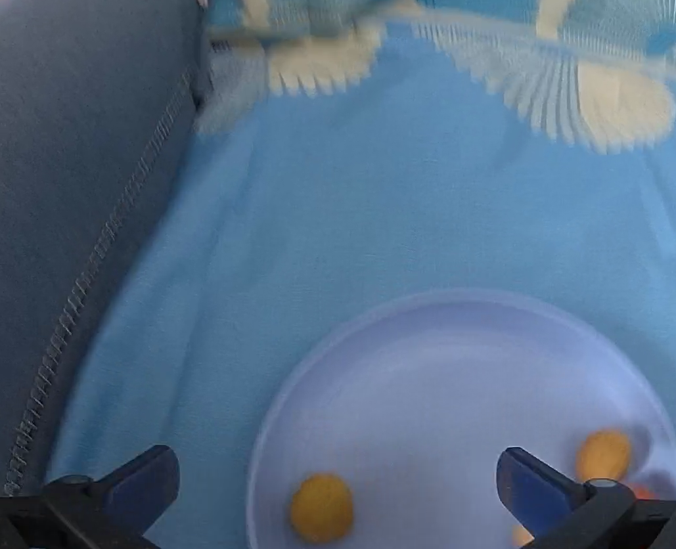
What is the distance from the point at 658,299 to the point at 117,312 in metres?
0.316

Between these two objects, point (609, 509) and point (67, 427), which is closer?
point (609, 509)

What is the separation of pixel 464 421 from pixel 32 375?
0.668ft

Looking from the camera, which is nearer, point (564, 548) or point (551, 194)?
point (564, 548)

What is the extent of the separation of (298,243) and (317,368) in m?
0.096

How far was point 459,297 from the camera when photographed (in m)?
0.230

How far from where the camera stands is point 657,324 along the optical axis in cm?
24.4

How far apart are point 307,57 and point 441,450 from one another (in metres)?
0.337

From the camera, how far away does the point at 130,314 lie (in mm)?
248

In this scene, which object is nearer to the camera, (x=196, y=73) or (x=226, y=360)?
(x=226, y=360)

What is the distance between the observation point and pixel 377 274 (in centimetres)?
27.1

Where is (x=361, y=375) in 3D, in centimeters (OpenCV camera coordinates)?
(1.1, 4.6, 21.9)

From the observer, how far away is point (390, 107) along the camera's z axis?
0.351 m

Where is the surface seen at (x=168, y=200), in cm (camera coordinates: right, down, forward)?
(-11.3, -5.1, 31.2)

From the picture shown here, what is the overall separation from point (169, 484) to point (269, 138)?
26.5 cm

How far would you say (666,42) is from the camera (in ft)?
1.263

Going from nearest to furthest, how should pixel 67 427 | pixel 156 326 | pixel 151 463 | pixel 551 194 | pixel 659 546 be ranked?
pixel 659 546 < pixel 151 463 < pixel 67 427 < pixel 156 326 < pixel 551 194

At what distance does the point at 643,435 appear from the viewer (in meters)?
0.189

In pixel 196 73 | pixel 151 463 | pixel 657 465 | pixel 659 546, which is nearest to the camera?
pixel 659 546

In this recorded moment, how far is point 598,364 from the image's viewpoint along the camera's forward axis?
0.690 feet

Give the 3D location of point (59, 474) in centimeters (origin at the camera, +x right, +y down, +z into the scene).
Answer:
(-13.6, 9.2, 19.4)

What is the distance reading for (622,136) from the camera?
343 mm

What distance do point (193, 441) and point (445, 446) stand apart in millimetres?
118
